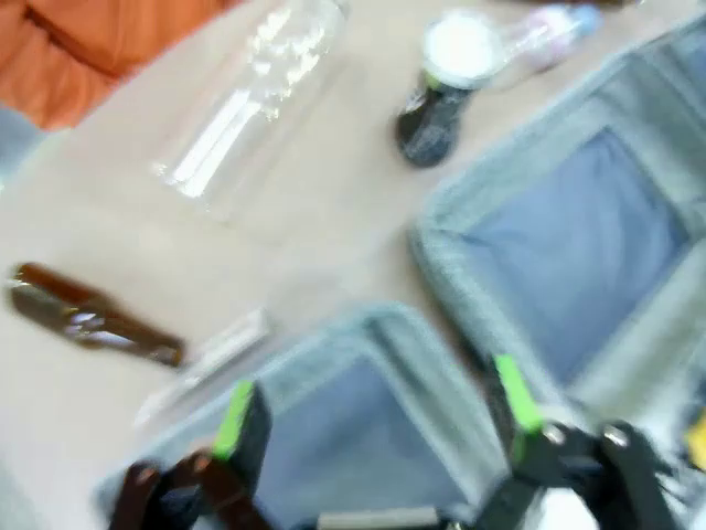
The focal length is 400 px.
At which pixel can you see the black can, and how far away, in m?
(441, 101), 0.242 m

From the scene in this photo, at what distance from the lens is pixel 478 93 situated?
354mm

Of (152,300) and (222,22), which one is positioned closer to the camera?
(152,300)

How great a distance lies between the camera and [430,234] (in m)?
0.24

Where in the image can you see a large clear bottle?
(243, 110)

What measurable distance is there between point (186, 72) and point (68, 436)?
38.2cm

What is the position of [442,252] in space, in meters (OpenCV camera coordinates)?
(0.054, -0.012, 0.238)

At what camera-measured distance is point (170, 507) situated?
0.271ft

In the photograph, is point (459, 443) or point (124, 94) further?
point (124, 94)

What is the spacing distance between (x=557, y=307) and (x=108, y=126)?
18.41 inches

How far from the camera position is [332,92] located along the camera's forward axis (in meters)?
0.35

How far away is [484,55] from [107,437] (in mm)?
427

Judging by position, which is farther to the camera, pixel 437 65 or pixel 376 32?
pixel 376 32

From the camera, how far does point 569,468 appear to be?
0.273 ft

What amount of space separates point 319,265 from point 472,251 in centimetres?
12.6

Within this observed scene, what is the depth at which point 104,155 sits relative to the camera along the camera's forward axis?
0.34 meters

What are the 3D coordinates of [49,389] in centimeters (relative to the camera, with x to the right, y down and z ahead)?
(-29.7, 11.5, 29.8)

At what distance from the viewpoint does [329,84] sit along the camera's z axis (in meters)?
0.35

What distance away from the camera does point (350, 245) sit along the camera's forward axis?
12.96 inches
